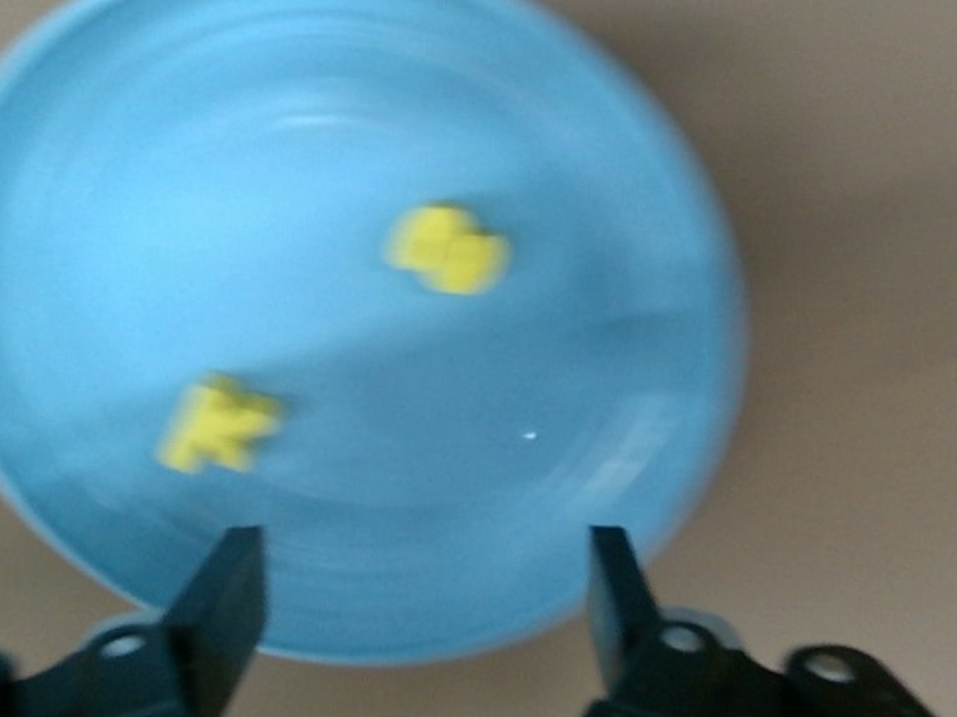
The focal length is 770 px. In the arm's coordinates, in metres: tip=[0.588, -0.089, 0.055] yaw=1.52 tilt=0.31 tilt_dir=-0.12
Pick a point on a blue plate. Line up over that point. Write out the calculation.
Blue plate: pixel (134, 144)
Where the gripper would land: (440, 421)
Gap right in the picture ≈ -0.071 m
Gap up in the picture ≈ 0.078 m
Picture right, in the arm's axes = (cos(yaw), sin(yaw)) = (cos(1.52), sin(1.52)) = (0.051, 0.999)
Picture up, in the arm's axes = (-sin(yaw), cos(yaw)) = (-0.999, 0.051)
Move = gap right × picture right + gap up × picture up = -0.071 × (0.051, 0.999) + 0.078 × (-0.999, 0.051) = (-0.082, -0.067) m
New position = tip + move = (0.588, -0.089) + (-0.082, -0.067) = (0.506, -0.156) m
Distance to move = √((-0.082)² + (-0.067)²) = 0.106 m
Lined up to begin with (within 0.02 m)? 0.106 ≥ 0.02, so no
